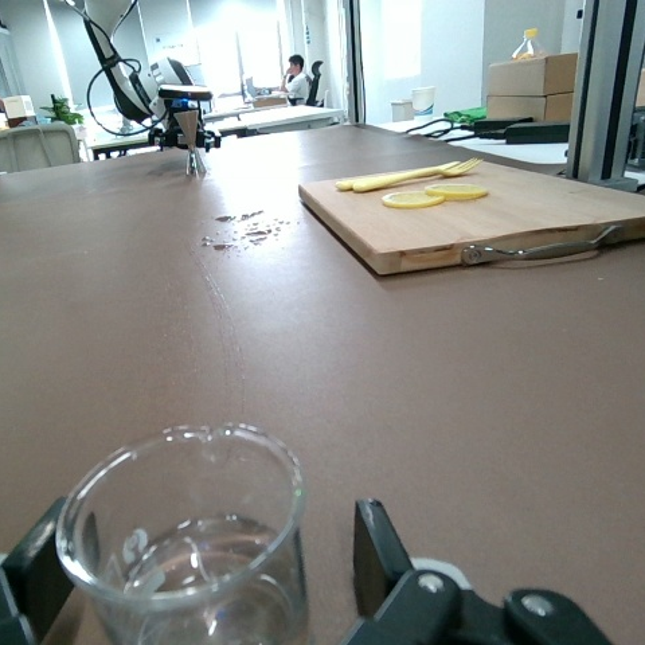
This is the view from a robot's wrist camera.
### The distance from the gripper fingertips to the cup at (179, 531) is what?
1.8 cm

